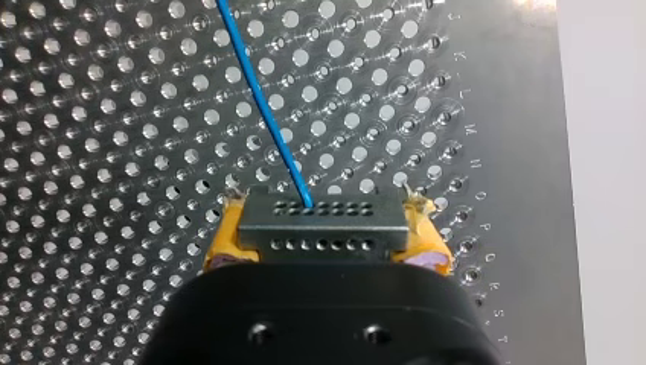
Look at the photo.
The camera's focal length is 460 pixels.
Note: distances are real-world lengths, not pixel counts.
Q1. So how far is the spot at pixel (x=340, y=108) from the spot at pixel (x=532, y=277)? Reply in plain English.
A1. About 0.160 m, straight-line.

Q2. The spot at pixel (x=588, y=128) from the spot at pixel (x=491, y=254), distance? Reply in plain English.
A2. 0.096 m or so.

Q3. What is the distance between the camera and the spot at pixel (x=588, y=128)? Reply in plain English.
A3. Estimated at 0.278 m.

Q4. Give me the depth of the spot at pixel (x=340, y=108). Reply in plain English.
A4. That's 0.261 m.

Q5. What's the depth of the spot at pixel (x=37, y=133) in this frame? Reply in plain English.
A5. The spot at pixel (x=37, y=133) sits about 0.286 m away.

